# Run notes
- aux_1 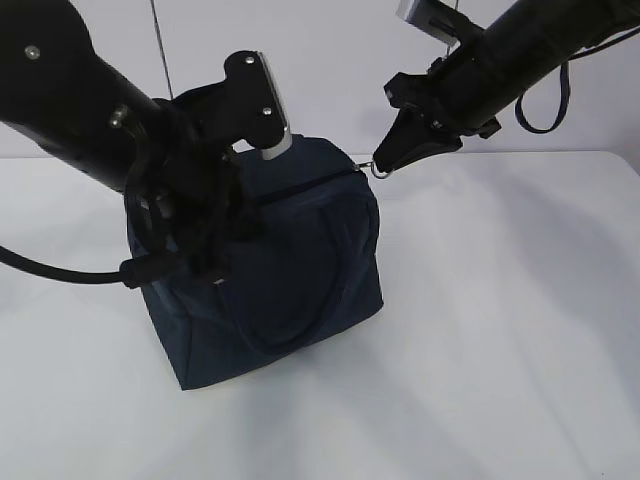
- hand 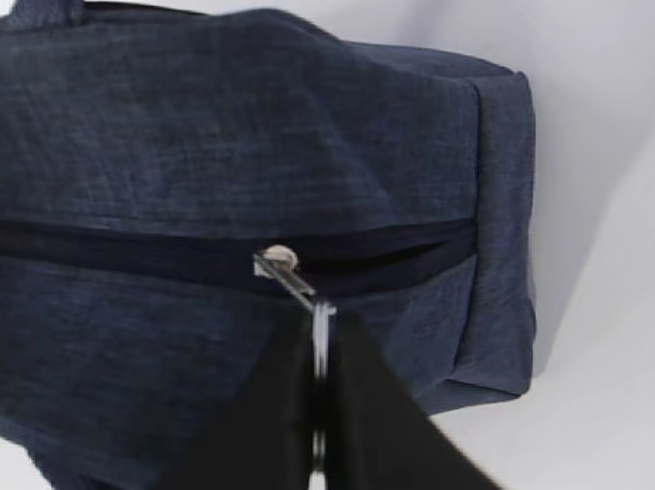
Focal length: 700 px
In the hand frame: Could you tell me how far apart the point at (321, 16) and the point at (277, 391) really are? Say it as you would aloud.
Twenty-nine centimetres.
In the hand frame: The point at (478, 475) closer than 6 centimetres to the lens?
Nope.
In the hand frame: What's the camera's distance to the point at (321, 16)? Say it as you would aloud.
Thirty-five centimetres.
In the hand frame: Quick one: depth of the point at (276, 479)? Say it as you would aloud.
Seven centimetres.
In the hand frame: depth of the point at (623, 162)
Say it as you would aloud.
Twenty-eight centimetres.
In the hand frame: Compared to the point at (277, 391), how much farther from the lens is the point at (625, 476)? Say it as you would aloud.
Nineteen centimetres.
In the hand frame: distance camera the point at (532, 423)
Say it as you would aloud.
Thirty centimetres.
